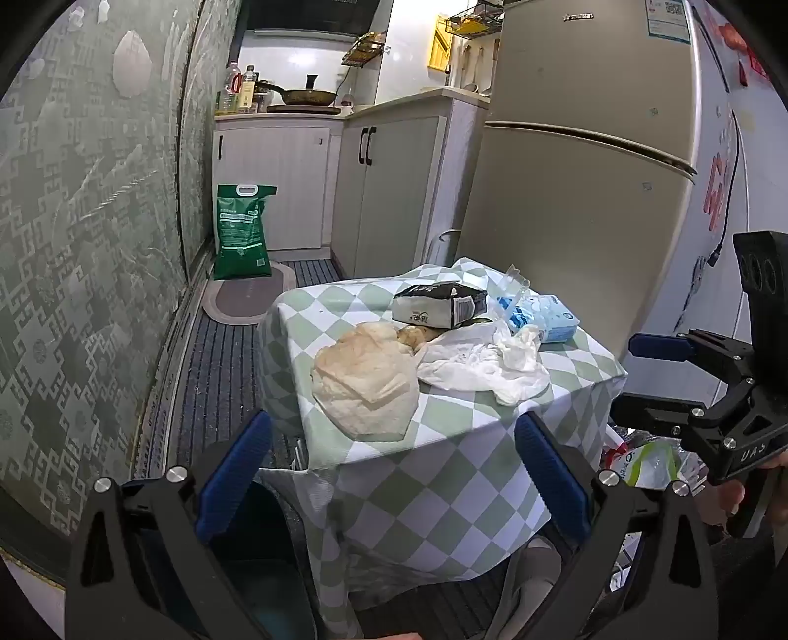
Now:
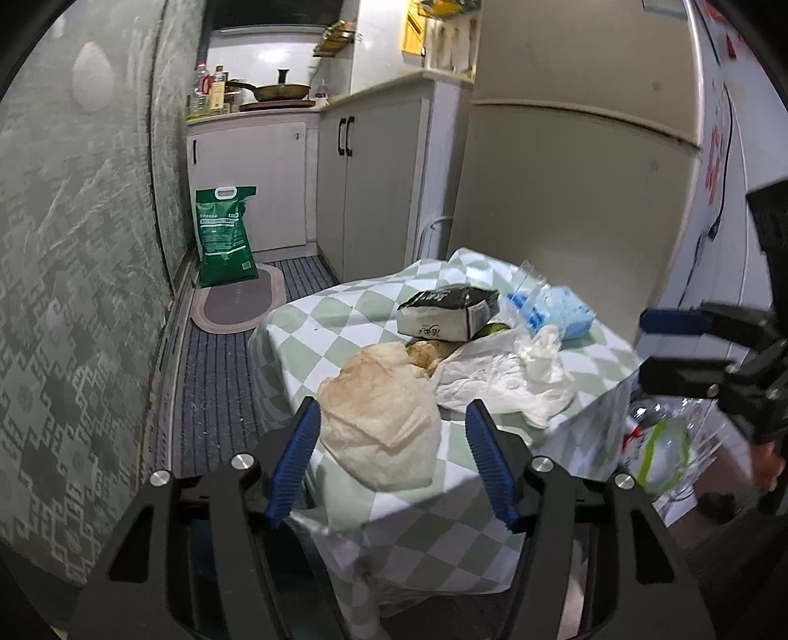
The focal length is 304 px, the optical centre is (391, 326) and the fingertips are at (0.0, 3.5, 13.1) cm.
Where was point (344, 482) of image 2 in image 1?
[327, 430]
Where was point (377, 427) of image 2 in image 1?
[361, 385]
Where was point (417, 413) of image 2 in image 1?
[398, 379]
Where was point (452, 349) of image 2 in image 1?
[437, 334]
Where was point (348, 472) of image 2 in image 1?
[332, 421]
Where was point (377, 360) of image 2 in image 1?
[370, 334]
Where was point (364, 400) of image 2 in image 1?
[353, 362]
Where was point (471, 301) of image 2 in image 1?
[457, 293]
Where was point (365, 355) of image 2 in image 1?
[359, 329]
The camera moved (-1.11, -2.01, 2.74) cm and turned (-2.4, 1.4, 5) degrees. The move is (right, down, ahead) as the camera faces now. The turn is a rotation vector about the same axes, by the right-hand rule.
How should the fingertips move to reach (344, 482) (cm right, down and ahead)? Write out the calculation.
Match in image 1: (327, 430)
Lens distortion: too large to triangulate
Depth by eye ≈ 12.2 cm
Right of the camera ≈ -2.1 cm
Down from the camera ≈ 7.0 cm
Offset = (right, down, depth) − fingertips = (-2.1, 7.0, 12.2) − (0.0, 3.5, 13.1) = (-2.1, 3.5, -0.9) cm
Between the fingers? no
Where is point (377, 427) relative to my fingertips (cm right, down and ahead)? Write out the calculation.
Match in image 1: (361, 385)
Lens distortion: small
Without the rotation = (361, 385) rotated by (2.4, -1.4, -5) degrees = (358, 375)
Shift in y = 375 − 427 = -52 px
Pixels from centre = 375 − 326 = 49 px
Depth = (focal length × move down − pixels from centre × move ahead) ÷ shift = (304 × (-2.01) − 49 × 2.74) ÷ (-52) = (-611.04 − 134.26) ÷ (-52) = -745.3 ÷ (-52) = 14.3 cm
Right of the camera ≈ -0.7 cm
Down from the camera ≈ 5.0 cm
Offset = (right, down, depth) − fingertips = (-0.7, 5.0, 14.3) − (0.0, 3.5, 13.1) = (-0.7, 1.5, 1.2) cm
Between the fingers? maybe
